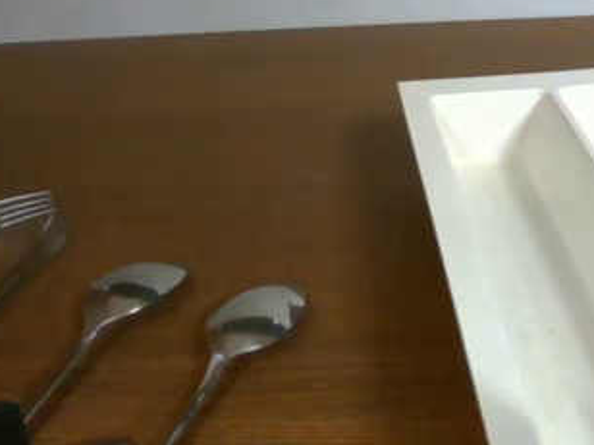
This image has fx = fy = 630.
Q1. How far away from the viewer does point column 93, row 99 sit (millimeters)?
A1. Roughly 532 millimeters

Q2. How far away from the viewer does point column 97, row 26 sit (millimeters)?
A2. Roughly 627 millimeters

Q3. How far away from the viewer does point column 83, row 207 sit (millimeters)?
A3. Roughly 415 millimeters

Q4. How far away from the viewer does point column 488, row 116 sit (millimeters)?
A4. Roughly 390 millimeters

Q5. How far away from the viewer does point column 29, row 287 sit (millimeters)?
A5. Roughly 359 millimeters

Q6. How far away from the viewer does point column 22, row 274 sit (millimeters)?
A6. Roughly 369 millimeters

